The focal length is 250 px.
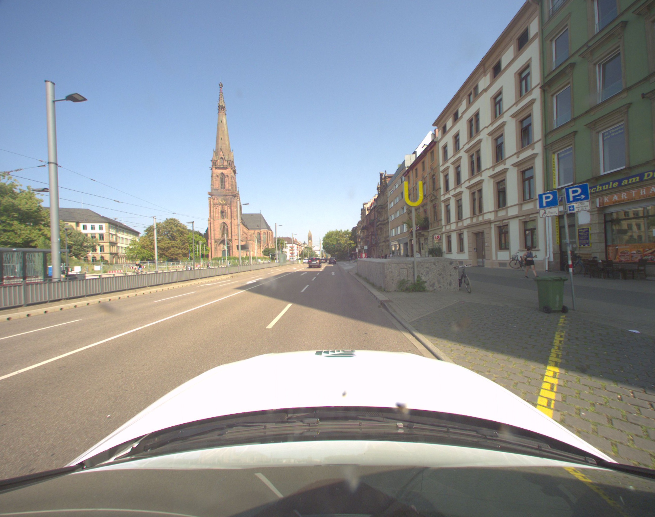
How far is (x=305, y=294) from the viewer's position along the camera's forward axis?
1039 cm

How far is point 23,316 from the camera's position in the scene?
827 centimetres

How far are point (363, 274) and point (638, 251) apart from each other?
13213 millimetres

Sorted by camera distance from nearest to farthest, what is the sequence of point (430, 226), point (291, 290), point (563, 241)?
point (291, 290)
point (563, 241)
point (430, 226)

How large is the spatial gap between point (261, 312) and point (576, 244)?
56.3ft

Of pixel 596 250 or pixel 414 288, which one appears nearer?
pixel 414 288

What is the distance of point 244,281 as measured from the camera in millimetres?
18955

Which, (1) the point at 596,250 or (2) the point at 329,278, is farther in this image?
(2) the point at 329,278

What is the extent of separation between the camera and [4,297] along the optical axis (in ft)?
27.1

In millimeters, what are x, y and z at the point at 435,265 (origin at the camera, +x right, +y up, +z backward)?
(4276, -328, -10149)

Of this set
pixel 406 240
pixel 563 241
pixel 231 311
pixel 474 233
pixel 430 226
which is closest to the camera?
pixel 231 311

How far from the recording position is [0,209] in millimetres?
46912

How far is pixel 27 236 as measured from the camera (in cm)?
4824

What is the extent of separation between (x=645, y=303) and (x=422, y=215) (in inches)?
1193

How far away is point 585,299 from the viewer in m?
7.58

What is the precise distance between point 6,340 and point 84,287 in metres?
6.91

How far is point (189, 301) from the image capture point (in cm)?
960

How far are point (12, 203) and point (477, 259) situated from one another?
79282 mm

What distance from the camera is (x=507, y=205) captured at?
60.7ft

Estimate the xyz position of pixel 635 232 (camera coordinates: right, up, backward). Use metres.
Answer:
(16.18, 1.28, -13.07)

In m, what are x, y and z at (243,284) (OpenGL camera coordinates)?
(-5.77, -1.76, -16.05)

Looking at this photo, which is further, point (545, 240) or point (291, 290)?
point (545, 240)

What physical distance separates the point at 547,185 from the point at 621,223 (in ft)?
12.9
